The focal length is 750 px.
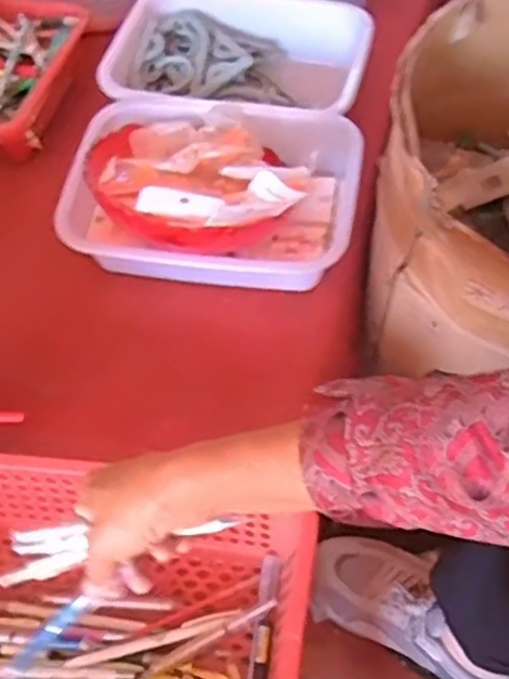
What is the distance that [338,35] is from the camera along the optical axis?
0.947 meters

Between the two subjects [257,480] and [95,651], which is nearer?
[257,480]

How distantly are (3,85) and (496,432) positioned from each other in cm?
79.0

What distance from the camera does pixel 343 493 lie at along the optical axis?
0.357 m

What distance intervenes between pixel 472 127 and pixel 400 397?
0.657 meters

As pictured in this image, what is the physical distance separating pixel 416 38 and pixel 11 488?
0.546 m

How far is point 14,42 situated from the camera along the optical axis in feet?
3.112

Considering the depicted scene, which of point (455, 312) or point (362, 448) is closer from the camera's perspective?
point (362, 448)

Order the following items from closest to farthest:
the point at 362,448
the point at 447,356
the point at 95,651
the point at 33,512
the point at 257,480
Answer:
the point at 362,448 < the point at 257,480 < the point at 95,651 < the point at 33,512 < the point at 447,356

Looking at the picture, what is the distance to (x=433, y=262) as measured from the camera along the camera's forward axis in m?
0.687

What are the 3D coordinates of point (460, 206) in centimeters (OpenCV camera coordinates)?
(22.5, -14.3, 82.0)

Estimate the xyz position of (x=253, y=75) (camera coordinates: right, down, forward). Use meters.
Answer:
(0.001, -0.322, 0.950)

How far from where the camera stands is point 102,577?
0.446 meters

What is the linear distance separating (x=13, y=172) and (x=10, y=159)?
0.016 metres

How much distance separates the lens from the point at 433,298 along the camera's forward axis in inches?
27.77

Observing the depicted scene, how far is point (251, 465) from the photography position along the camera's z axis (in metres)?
0.380

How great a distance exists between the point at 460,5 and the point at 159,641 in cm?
67.8

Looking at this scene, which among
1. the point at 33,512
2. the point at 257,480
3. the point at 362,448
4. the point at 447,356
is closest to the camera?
the point at 362,448

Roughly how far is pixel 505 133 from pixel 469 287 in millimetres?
342

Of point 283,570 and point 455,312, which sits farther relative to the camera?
point 455,312

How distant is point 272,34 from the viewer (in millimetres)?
974

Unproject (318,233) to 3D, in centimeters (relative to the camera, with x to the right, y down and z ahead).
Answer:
(7.0, -11.2, 80.8)

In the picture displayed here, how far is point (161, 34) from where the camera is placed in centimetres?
95.7
